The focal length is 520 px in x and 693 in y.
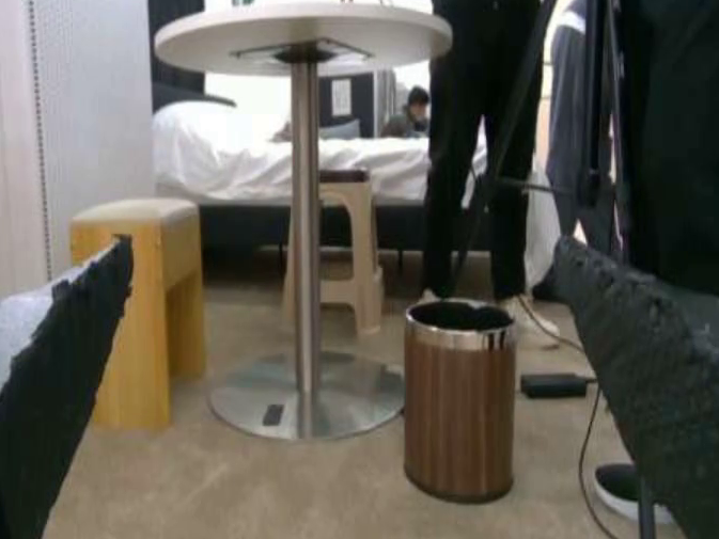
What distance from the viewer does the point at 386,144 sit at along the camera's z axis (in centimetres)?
234.4

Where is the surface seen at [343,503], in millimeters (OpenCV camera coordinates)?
(-37, 367, 1089)

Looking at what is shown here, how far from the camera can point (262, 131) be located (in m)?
2.775

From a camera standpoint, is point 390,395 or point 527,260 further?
point 527,260

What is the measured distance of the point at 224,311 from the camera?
7.404ft

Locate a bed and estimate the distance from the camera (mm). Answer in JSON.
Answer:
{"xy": [245, 169], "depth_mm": 2566}

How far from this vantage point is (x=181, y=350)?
5.106 feet

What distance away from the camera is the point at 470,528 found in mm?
1042

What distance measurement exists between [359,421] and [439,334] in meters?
0.441

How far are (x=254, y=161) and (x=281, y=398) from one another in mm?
1316

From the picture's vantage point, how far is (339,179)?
1992 mm

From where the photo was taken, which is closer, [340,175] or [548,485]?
[548,485]

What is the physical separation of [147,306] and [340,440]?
21.54 inches

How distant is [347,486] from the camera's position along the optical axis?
3.756ft

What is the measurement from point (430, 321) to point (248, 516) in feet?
1.610

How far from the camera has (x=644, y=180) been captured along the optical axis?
0.821 meters

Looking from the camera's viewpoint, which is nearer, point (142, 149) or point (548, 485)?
point (548, 485)

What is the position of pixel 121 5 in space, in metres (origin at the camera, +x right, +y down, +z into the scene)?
(-0.766, -0.637, 1.575)
